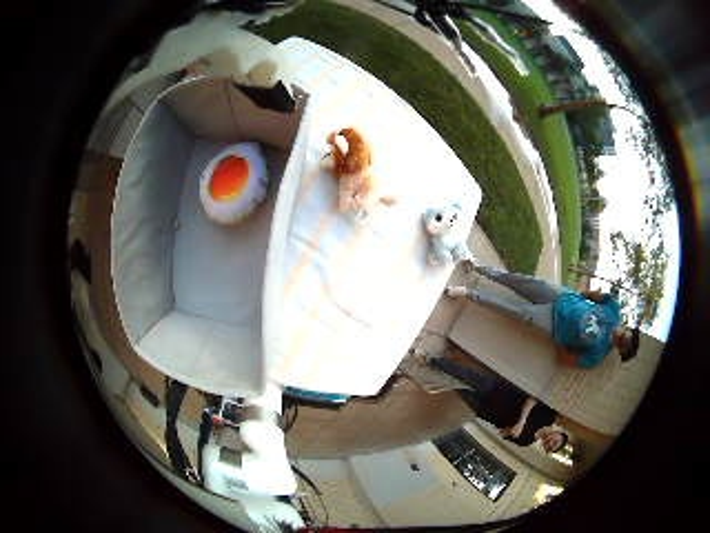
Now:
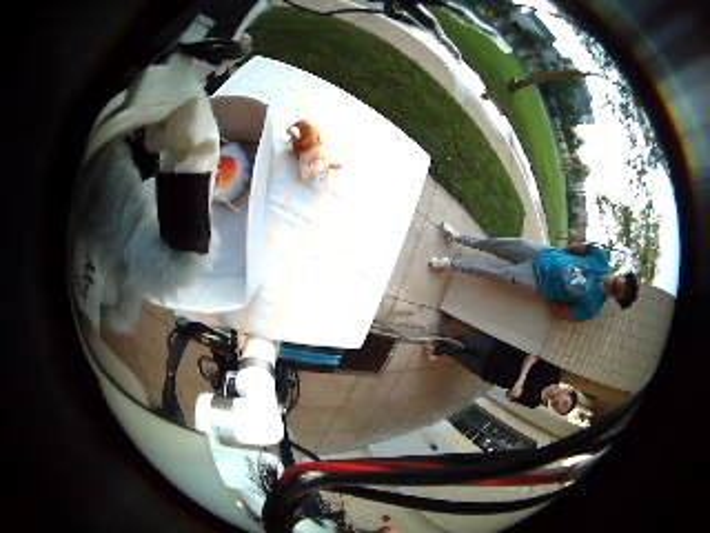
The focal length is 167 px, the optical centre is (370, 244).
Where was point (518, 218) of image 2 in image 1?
[535, 249]
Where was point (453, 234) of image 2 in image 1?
[474, 263]
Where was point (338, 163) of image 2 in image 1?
[391, 197]
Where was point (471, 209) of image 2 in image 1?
[493, 237]
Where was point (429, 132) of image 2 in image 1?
[462, 152]
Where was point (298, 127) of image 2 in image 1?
[346, 138]
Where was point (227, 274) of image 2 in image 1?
[232, 323]
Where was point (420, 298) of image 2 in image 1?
[430, 324]
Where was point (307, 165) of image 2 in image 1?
[351, 194]
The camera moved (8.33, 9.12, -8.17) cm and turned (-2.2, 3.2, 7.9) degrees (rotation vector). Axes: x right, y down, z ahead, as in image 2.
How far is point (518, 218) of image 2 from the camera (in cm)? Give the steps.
Match in image 1: (535, 249)
Lens distortion: too large to triangulate
Depth ≈ 253.5 cm
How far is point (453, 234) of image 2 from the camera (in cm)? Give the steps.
Match in image 1: (474, 263)
Lens distortion: too large to triangulate
Depth ≈ 160.4 cm
